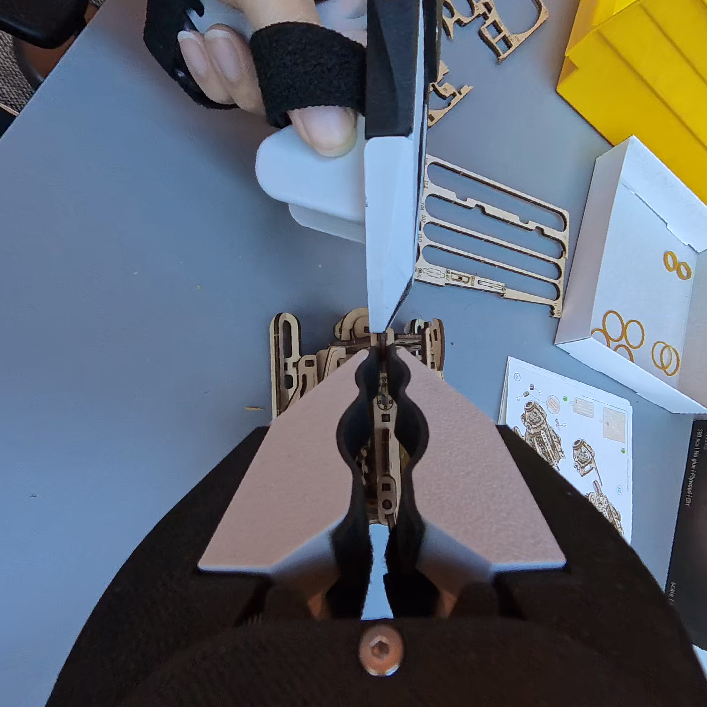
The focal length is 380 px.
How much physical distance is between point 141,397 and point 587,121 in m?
0.416

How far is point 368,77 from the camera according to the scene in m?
0.123

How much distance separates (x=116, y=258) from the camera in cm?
20.1

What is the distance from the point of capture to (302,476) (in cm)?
8.1

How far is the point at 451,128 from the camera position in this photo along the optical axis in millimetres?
285

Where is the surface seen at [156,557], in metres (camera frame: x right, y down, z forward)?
(-0.034, 0.036, 0.066)

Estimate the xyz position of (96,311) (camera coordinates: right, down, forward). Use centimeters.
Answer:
(-12.1, -1.8, 19.4)

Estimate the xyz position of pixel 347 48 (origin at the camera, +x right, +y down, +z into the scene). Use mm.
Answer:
(-1, -93, 127)

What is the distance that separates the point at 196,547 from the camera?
0.067m

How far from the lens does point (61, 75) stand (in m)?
0.206

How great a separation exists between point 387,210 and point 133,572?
118 mm

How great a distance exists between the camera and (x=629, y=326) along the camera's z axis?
328 mm

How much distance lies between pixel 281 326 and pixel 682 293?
409 mm

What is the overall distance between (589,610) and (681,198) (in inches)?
17.05

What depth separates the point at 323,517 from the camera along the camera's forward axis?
0.231ft

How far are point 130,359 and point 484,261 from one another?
23.0 centimetres

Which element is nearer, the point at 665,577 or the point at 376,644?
the point at 376,644

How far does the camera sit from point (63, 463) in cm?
18.0

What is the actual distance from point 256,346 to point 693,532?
0.407 metres
